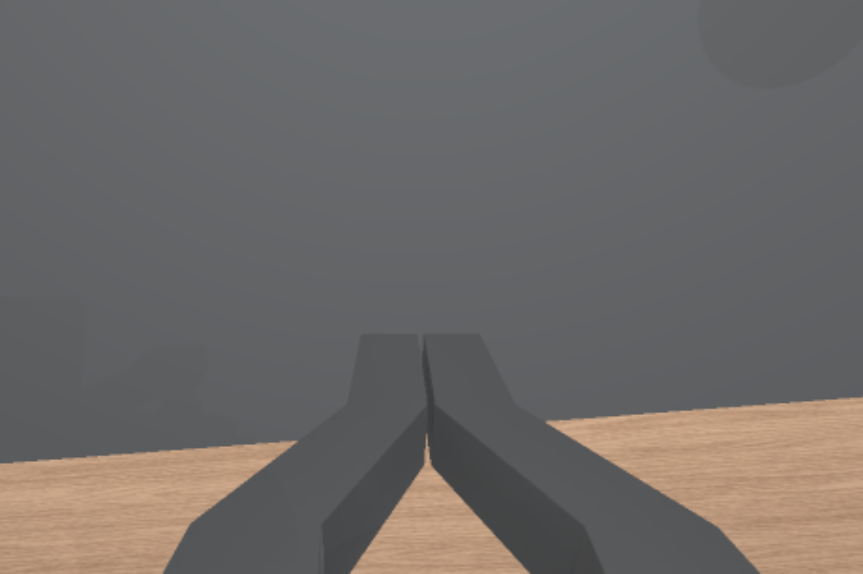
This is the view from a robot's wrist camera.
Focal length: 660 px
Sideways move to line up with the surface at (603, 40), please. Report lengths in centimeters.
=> Right by 6.2 cm
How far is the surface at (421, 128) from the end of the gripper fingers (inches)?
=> 4.5 in
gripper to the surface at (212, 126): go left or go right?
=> Left
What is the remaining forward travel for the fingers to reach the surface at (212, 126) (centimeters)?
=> 11.3 cm
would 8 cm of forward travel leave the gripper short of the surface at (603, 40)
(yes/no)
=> Yes
